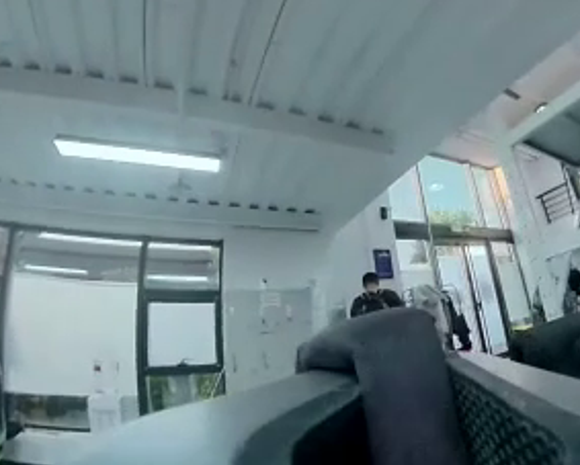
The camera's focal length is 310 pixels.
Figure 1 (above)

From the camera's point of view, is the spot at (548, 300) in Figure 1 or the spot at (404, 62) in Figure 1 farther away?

spot at (404, 62) in Figure 1

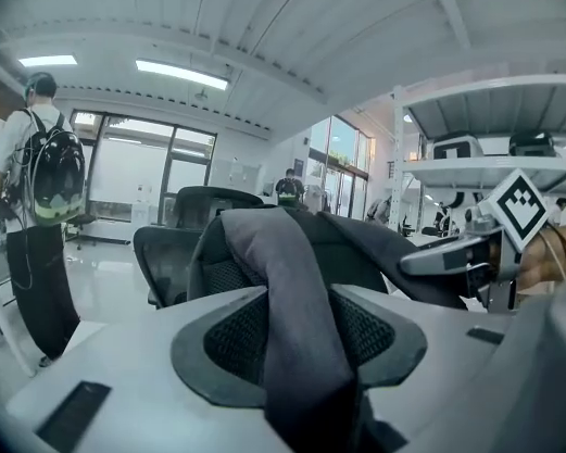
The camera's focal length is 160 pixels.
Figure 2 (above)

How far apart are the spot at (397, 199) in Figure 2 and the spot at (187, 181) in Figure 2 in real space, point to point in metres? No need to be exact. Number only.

3.9

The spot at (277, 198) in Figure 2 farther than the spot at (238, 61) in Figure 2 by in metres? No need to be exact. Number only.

2.1

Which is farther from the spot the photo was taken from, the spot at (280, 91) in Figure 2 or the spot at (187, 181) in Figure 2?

spot at (187, 181) in Figure 2

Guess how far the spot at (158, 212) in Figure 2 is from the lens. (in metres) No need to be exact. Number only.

3.2

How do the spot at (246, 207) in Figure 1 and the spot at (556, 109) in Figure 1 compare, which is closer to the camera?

spot at (556, 109) in Figure 1

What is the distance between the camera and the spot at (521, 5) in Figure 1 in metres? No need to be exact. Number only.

1.2

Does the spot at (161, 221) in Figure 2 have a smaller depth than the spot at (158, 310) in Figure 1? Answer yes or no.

yes

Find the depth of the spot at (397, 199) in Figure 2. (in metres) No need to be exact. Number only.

0.8

